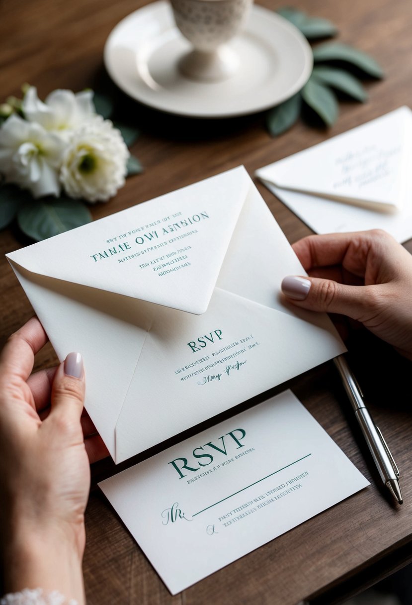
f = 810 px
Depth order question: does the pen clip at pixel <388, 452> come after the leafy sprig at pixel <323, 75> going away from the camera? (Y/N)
N

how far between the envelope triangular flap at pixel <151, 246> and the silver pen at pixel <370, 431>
17.0 centimeters

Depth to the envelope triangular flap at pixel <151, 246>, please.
49.2 centimeters

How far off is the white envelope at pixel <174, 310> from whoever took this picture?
48.5 centimeters

